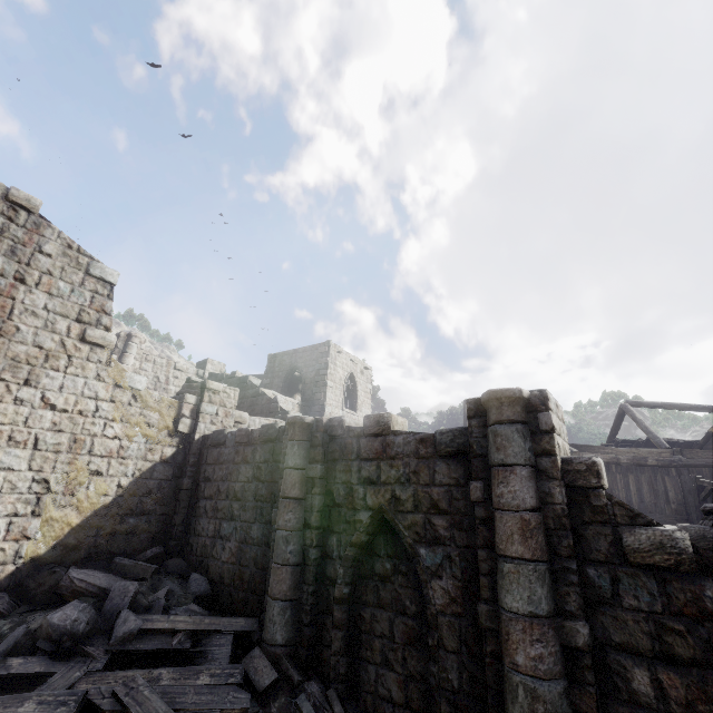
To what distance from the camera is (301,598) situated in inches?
275

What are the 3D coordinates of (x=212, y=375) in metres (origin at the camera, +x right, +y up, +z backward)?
(-8.84, -1.19, -21.84)

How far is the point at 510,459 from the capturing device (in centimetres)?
528

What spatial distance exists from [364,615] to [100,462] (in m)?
7.62

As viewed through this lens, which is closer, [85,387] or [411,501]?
[411,501]

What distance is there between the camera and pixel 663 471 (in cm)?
1655

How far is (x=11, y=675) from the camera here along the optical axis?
5602 mm

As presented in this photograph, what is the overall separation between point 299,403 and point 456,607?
59.9ft

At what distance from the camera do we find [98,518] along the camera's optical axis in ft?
29.6

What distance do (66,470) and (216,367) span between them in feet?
47.0

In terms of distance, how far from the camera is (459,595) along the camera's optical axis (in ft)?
18.3

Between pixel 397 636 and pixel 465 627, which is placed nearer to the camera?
pixel 465 627

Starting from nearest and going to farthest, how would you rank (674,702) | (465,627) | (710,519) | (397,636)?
1. (674,702)
2. (465,627)
3. (397,636)
4. (710,519)

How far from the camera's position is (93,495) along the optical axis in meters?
9.04

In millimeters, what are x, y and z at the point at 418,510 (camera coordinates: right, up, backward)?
(1110, -2769, -6398)

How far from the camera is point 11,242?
872 cm

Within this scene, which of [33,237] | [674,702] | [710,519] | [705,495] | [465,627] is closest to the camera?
[674,702]

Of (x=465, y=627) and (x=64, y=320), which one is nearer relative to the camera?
(x=465, y=627)

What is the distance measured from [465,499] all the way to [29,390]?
32.9 feet

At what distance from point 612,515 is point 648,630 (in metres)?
1.26

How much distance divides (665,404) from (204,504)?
82.6ft

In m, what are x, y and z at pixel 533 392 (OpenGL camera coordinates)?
(2.81, -0.58, -5.66)

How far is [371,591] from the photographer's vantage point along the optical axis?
22.1ft
